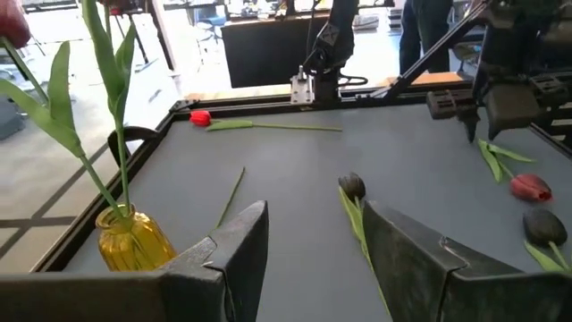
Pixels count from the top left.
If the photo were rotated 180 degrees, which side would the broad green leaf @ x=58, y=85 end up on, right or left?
Right.
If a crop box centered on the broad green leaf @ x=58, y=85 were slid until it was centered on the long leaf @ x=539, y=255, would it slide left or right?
Right.
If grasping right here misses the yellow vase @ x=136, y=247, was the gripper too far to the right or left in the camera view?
Right.
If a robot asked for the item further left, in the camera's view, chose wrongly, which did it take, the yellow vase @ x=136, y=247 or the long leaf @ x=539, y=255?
The long leaf.
